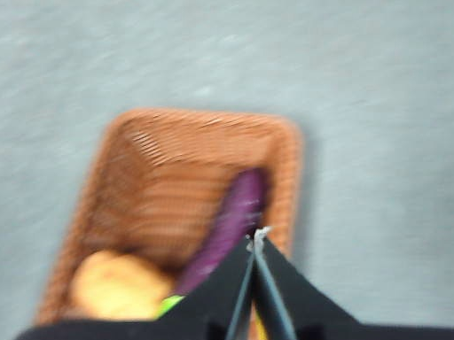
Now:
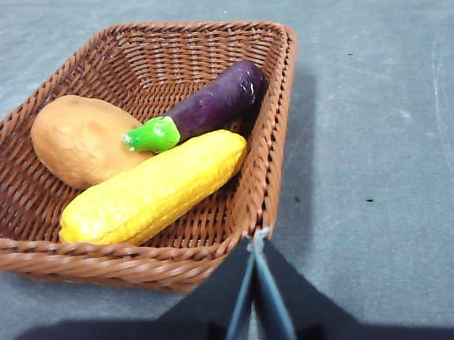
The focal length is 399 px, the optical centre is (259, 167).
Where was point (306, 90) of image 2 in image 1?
[311, 165]
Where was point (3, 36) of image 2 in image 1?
[8, 51]
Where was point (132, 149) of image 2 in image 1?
hidden
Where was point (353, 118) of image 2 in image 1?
[350, 210]
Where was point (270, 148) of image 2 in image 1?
hidden
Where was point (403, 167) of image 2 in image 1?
[384, 281]
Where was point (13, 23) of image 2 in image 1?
[13, 24]
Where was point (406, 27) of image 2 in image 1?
[423, 57]
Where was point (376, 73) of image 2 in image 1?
[380, 142]
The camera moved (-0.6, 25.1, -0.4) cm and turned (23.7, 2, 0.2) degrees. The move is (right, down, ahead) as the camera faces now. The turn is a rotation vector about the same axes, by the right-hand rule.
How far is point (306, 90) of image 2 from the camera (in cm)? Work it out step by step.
Match in image 1: (311, 165)
Lens distortion: small
Corrected for the turn = (311, 165) rotated by (-23.7, -2, -0.2) degrees = (301, 339)
Shift in y = 339 - 90 = 249 px
Pixels from centre = 339 - 167 = 172 px
Depth = (focal length * move down - pixels from centre * move ahead) / shift = (399 * 25.1 - 172 * (-0.4)) / 249 = (10014.9 - (-68.8)) / 249 = 10083.7 / 249 = 40.5 cm
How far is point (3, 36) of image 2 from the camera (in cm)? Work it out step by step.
Match in image 1: (8, 51)
Lens distortion: small
Corrected for the turn = (8, 51) rotated by (-23.7, -2, -0.2) degrees = (-4, 220)
Shift in y = 220 - 36 = 184 px
Pixels from centre = 220 - 167 = 53 px
Depth = (focal length * move down - pixels from centre * move ahead) / shift = (399 * 25.1 - 53 * (-0.4)) / 184 = (10014.9 - (-21.2)) / 184 = 10036.1 / 184 = 54.5 cm
